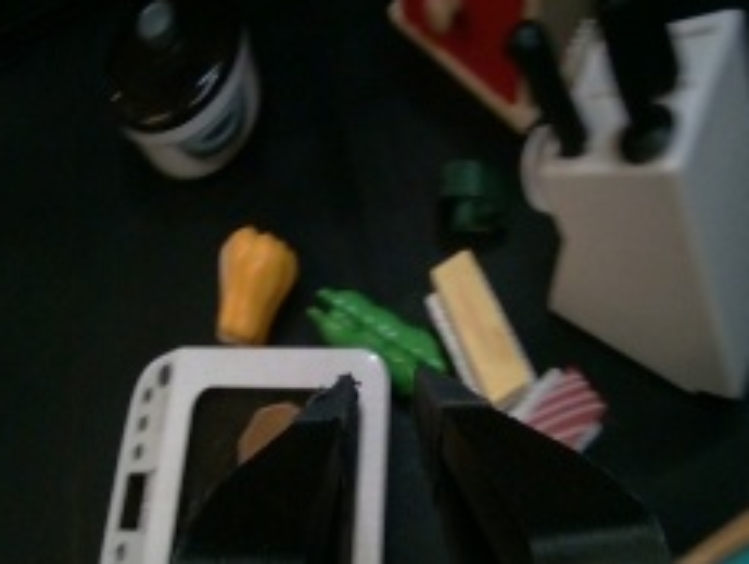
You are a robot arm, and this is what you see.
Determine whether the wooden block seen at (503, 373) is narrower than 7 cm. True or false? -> True.
